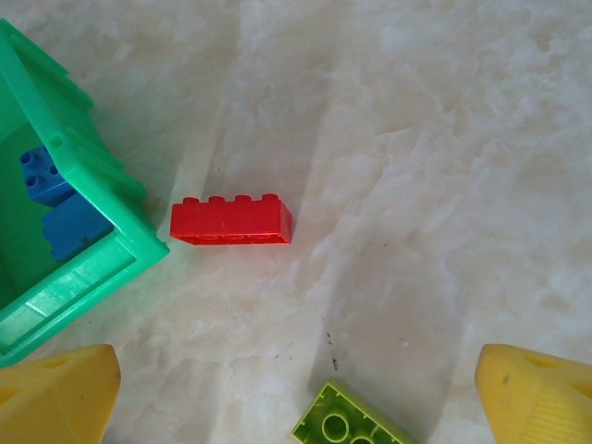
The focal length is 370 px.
If you rotated the image a half turn, which side of the blue brick at pixel [48, 189] would the red lego at pixel [245, 221] be on, left or right?
left
With the camera looking straight north, which compass direction, east or west, leads from the blue brick at pixel [48, 189] toward the red lego at pixel [245, 221]?
east
